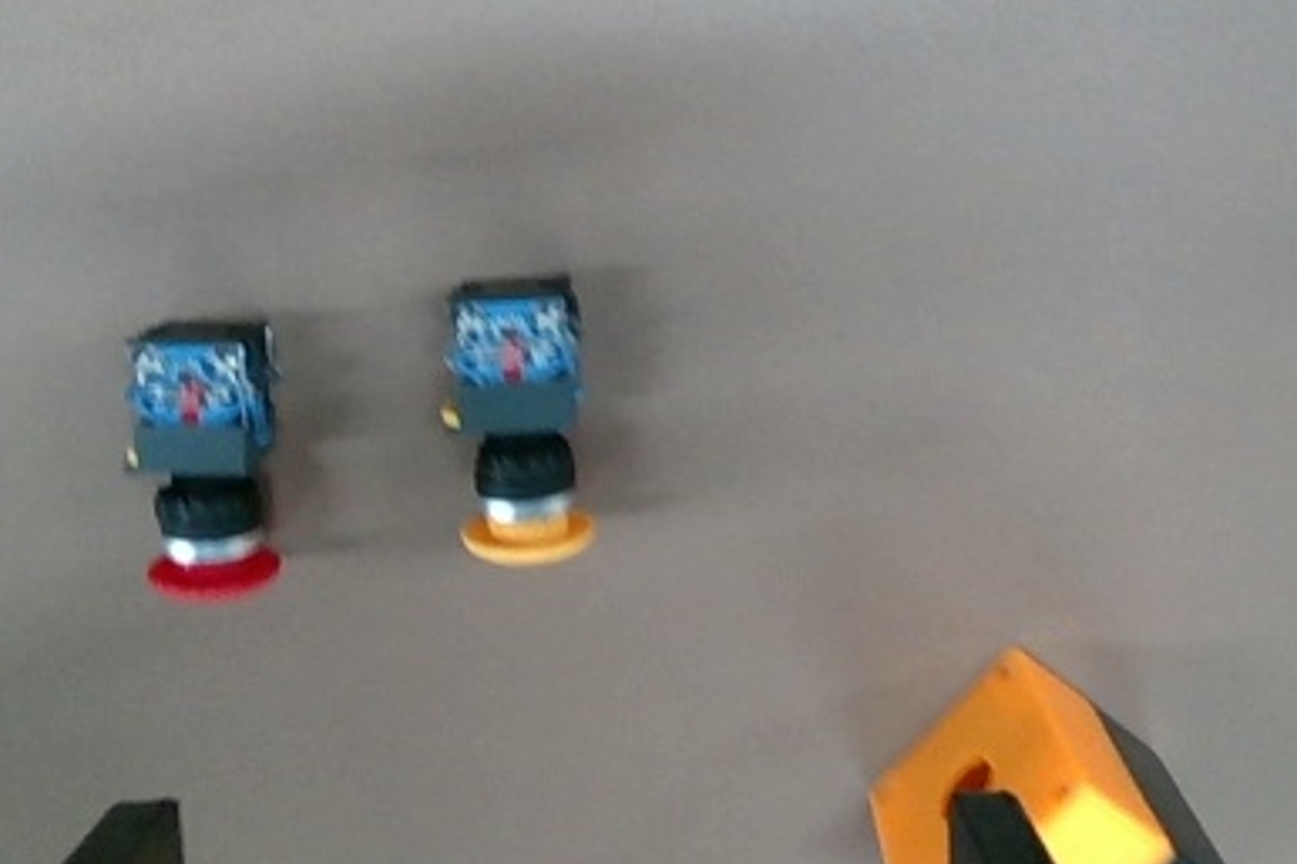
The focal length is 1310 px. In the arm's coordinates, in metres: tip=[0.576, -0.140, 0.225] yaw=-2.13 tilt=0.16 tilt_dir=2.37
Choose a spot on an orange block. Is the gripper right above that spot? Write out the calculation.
Orange block: pixel (1029, 741)
Going straight down, the gripper lands at: (633, 343)
Error right in the image ≈ 0.115 m
Error up in the image ≈ -0.110 m
Image right, in the arm's axes = (cos(yaw), sin(yaw)) = (cos(-2.13), sin(-2.13)) = (-0.531, -0.848)
Image up, in the arm's axes = (-sin(yaw), cos(yaw)) = (0.848, -0.531)
Move = error right × image right + error up × image up = 0.115 × (-0.531, -0.848) + (-0.110) × (0.848, -0.531) = (-0.154, -0.039) m
Goal = tip + move = (0.576, -0.140) + (-0.154, -0.039) = (0.422, -0.179) m
Distance to move = √((-0.154)² + (-0.039)²) = 0.159 m
Lined up (within 0.02 m)? 0.159 ≥ 0.02, so no
